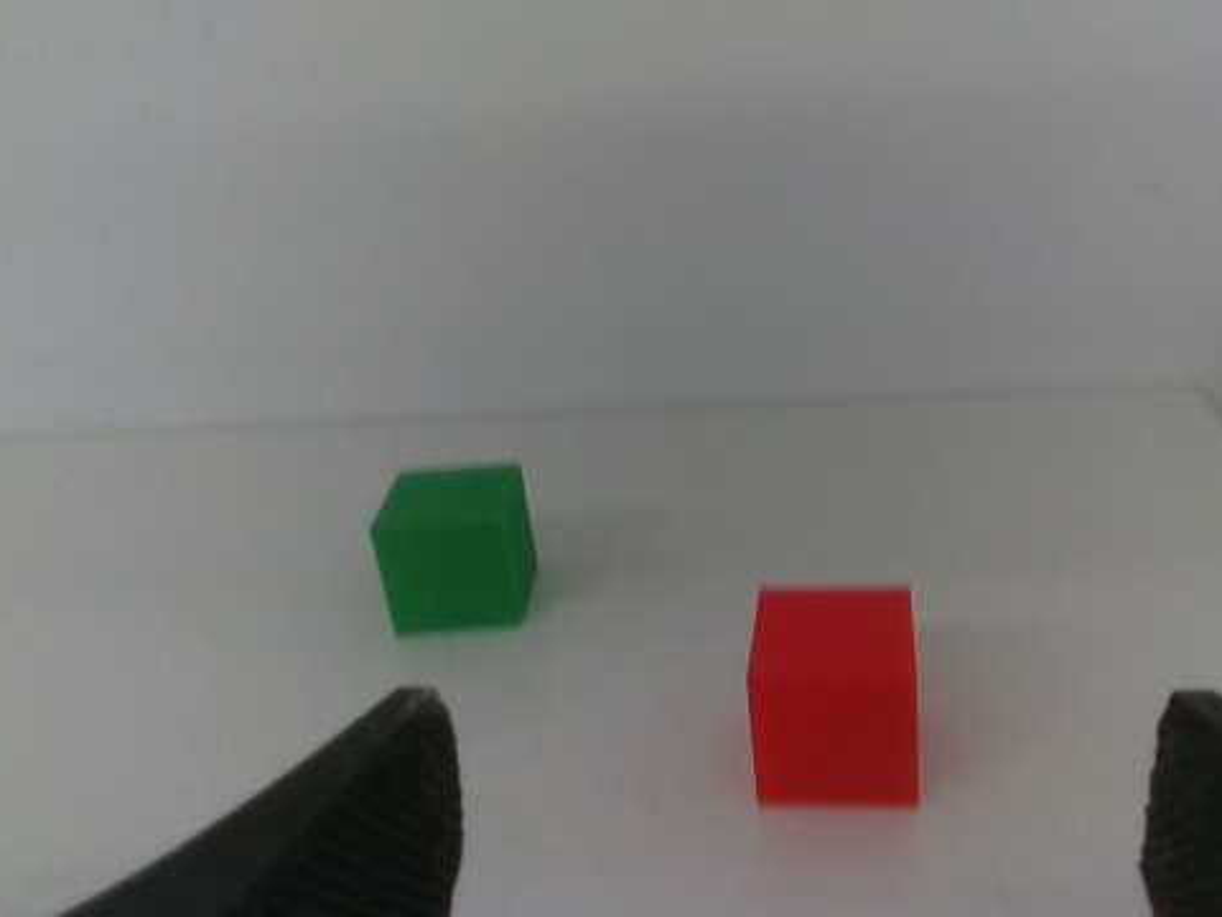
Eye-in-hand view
Question: If the red cube at pixel [833, 638] and the green cube at pixel [454, 546] exchange spots in this image, where does the red cube at pixel [833, 638] sit relative to the green cube at pixel [454, 546], left or right?
Answer: Left.

Question: If the camera image were flipped horizontally, on which side of the green cube at pixel [454, 546] would the red cube at pixel [833, 638] appear, right or left?
Answer: Left.

